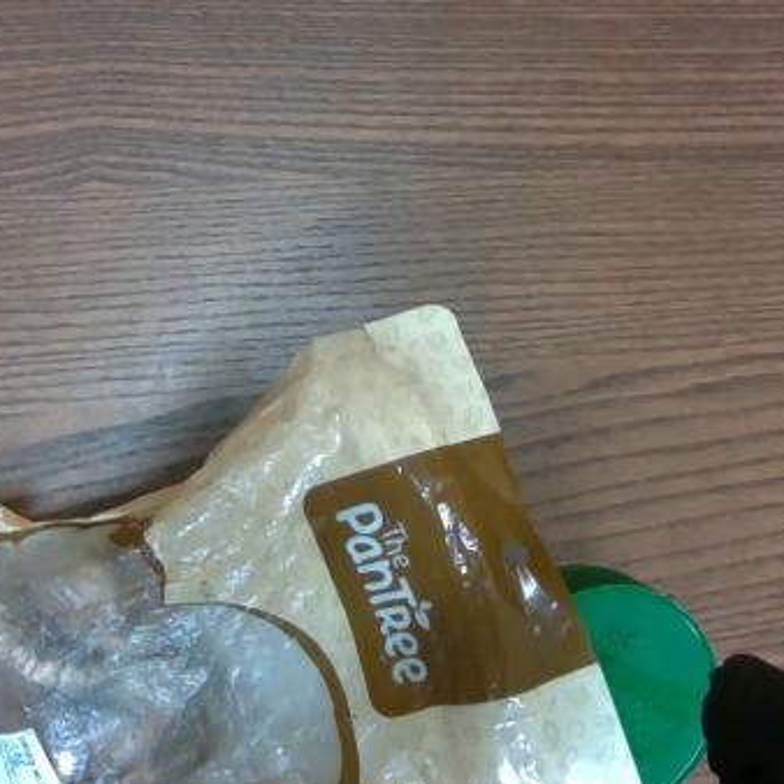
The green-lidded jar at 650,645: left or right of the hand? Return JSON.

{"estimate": "right"}

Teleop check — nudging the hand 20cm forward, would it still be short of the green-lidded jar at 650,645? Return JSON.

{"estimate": false}

